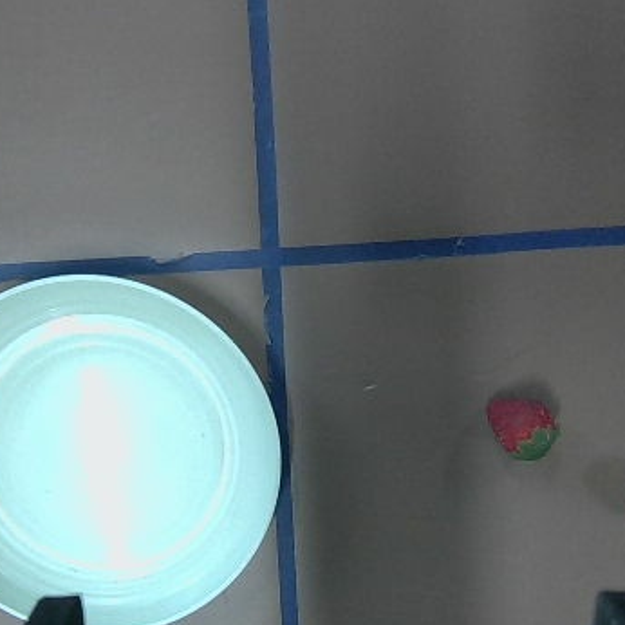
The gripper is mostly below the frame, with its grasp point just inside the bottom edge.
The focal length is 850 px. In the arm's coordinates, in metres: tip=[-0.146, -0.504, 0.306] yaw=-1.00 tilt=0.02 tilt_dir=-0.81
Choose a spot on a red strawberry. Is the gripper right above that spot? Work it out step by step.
Red strawberry: pixel (524, 425)
Spot straight below the gripper: (298, 369)
Offset right in the picture ≈ 0.117 m
Offset up in the picture ≈ -0.027 m
Picture right, in the arm's axes = (cos(yaw), sin(yaw)) = (cos(-1.00), sin(-1.00)) = (0.540, -0.841)
Picture up, in the arm's axes = (-sin(yaw), cos(yaw)) = (0.841, 0.540)
Move = offset right × picture right + offset up × picture up = 0.117 × (0.540, -0.841) + (-0.027) × (0.841, 0.540) = (0.040, -0.113) m
Target = tip + move = (-0.146, -0.504) + (0.040, -0.113) = (-0.106, -0.617) m
Distance to move = √(0.040² + (-0.113)²) = 0.120 m
Lined up (within 0.02 m)? 0.120 ≥ 0.02, so no
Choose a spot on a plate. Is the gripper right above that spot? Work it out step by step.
Plate: pixel (94, 456)
Spot straight below the gripper: (298, 369)
Offset right in the picture ≈ -0.112 m
Offset up in the picture ≈ -0.045 m
Picture right, in the arm's axes = (cos(yaw), sin(yaw)) = (cos(-1.00), sin(-1.00)) = (0.540, -0.841)
Picture up, in the arm's axes = (-sin(yaw), cos(yaw)) = (0.841, 0.540)
Move = offset right × picture right + offset up × picture up = -0.112 × (0.540, -0.841) + (-0.045) × (0.841, 0.540) = (-0.098, 0.070) m
Target = tip + move = (-0.146, -0.504) + (-0.098, 0.070) = (-0.244, -0.434) m
Distance to move = √((-0.098)² + 0.070²) = 0.120 m
Lined up (within 0.02 m)? 0.120 ≥ 0.02, so no
